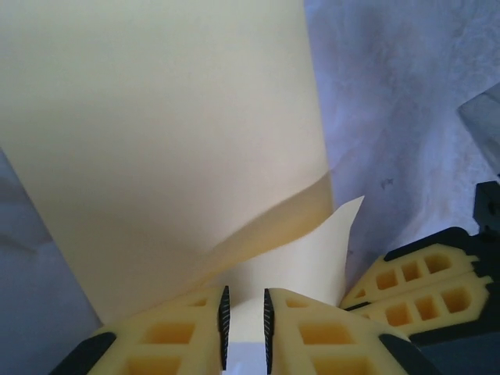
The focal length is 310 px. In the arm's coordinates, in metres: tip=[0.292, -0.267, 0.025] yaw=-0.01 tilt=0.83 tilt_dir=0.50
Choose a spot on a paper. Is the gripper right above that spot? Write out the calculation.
Paper: at (160, 121)
Where the gripper would land: (223, 290)
Offset right in the picture ≈ -0.023 m
Offset up in the picture ≈ 0.054 m
Picture right, in the arm's axes = (cos(yaw), sin(yaw)) = (cos(-0.01), sin(-0.01)) = (1.000, -0.010)
Picture up, in the arm's axes = (-sin(yaw), cos(yaw)) = (0.010, 1.000)
Move = offset right · picture right + offset up · picture up = -0.023 · (1.000, -0.010) + 0.054 · (0.010, 1.000) = (-0.022, 0.054) m
Target = tip + move = (0.292, -0.267) + (-0.022, 0.054) = (0.270, -0.213) m
Length of the move = √((-0.022)² + 0.054²) = 0.058 m
Lined up (within 0.02 m)? 0.058 ≥ 0.02, so no
